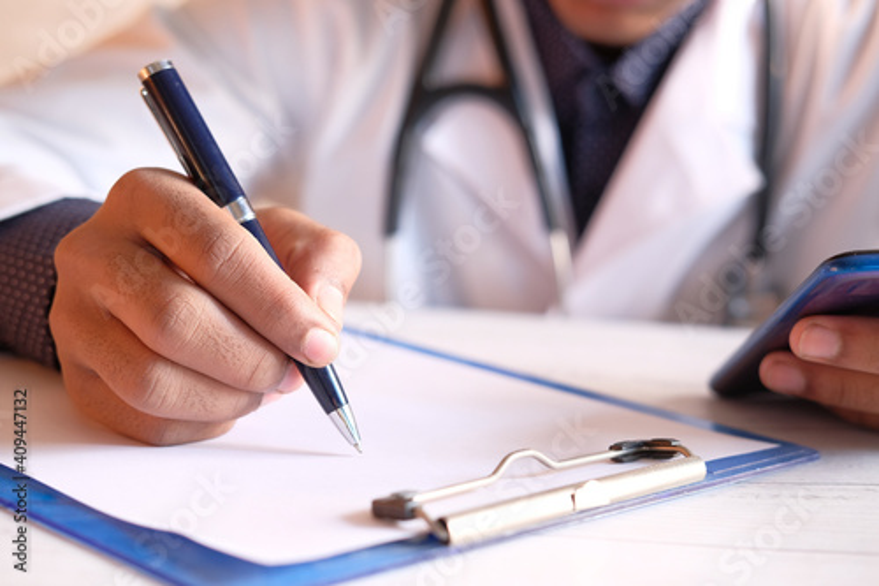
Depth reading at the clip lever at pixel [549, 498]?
15.3 inches
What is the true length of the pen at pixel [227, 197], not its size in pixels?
5.7 inches
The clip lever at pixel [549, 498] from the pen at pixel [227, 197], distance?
5.9 inches
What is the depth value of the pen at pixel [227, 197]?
17.8 inches
